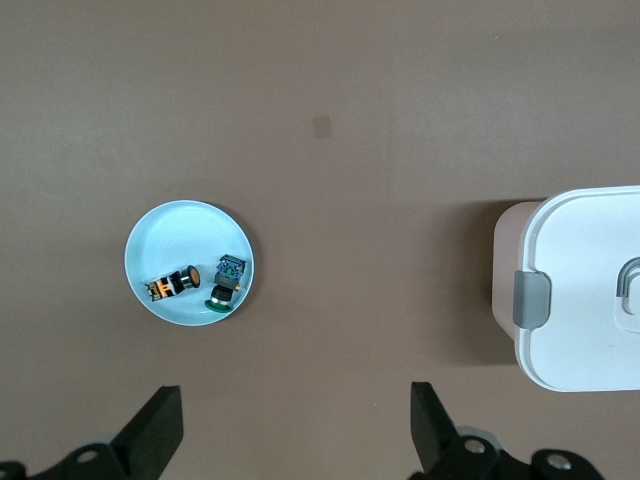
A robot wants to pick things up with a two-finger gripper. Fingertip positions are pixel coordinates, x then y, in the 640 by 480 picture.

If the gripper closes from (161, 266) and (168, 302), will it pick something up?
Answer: Yes

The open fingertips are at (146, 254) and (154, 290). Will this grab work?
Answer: No

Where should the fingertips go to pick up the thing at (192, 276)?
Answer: [[170, 265], [184, 296]]

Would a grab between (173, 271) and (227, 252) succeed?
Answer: No

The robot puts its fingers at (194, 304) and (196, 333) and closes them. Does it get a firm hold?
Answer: Yes

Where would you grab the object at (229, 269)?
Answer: [[206, 274], [261, 255]]

